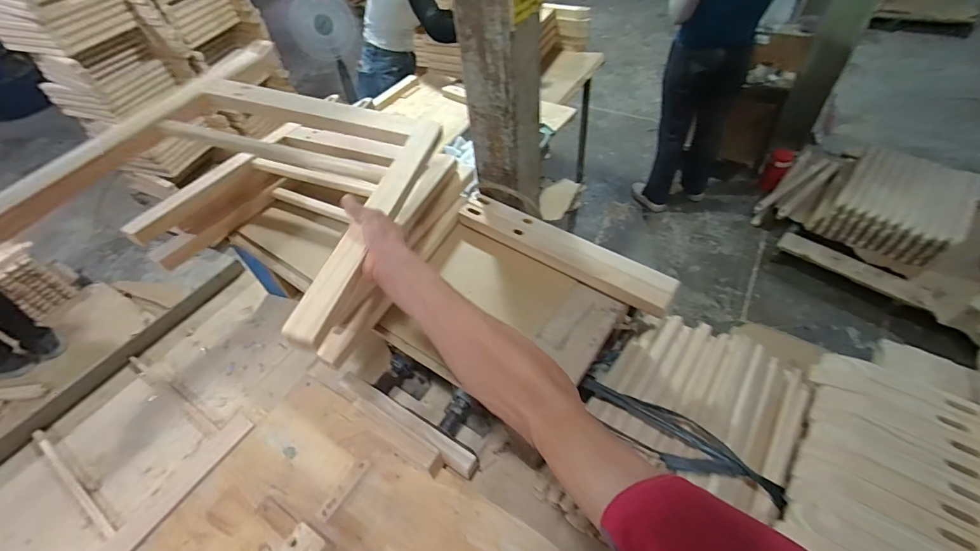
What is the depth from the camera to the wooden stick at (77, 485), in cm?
79.2
